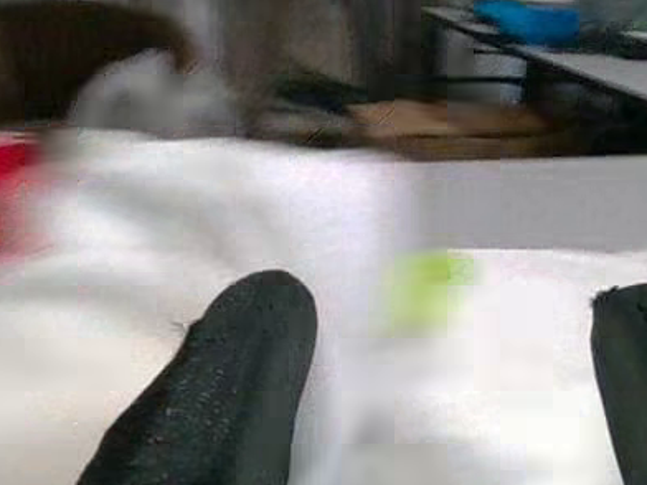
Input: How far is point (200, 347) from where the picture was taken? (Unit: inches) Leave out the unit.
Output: 3.0
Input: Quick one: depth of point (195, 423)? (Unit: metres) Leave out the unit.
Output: 0.065
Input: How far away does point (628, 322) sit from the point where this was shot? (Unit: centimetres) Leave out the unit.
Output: 8.5
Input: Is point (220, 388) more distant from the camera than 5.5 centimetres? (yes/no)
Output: Yes.
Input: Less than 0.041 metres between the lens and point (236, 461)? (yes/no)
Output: No.
